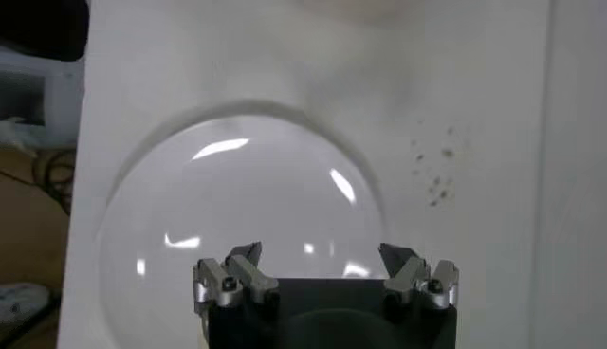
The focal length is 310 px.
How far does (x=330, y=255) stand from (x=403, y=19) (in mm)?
313

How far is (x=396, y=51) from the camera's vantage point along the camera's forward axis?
39.6 cm

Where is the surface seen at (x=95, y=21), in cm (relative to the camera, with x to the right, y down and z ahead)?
(-22.7, -17.1, 33.3)

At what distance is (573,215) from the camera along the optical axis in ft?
1.477

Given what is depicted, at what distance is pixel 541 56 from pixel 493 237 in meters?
0.267

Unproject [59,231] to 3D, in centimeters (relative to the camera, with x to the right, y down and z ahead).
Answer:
(-78.8, 16.4, 98.7)

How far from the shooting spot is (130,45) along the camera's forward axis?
339 mm

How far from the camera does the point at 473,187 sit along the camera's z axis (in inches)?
16.61

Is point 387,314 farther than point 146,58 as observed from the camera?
No

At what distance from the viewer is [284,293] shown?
15.5 cm

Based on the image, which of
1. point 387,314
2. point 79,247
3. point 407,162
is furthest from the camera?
point 407,162

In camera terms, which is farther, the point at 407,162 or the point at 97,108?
the point at 407,162

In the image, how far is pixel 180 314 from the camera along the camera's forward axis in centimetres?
35.5

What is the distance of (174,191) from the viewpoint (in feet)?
1.133

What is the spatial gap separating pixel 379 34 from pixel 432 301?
13.51 inches

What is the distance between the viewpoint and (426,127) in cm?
40.5

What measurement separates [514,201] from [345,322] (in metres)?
0.412

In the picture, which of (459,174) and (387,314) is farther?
(459,174)

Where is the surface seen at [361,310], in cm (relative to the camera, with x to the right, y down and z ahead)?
(2.6, 6.0, 14.3)

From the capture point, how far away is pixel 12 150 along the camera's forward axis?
3.060 feet

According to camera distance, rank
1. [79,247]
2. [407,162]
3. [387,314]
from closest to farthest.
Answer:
[387,314] → [79,247] → [407,162]

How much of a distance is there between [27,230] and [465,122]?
4.067 ft

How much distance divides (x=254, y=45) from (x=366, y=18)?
0.144 m
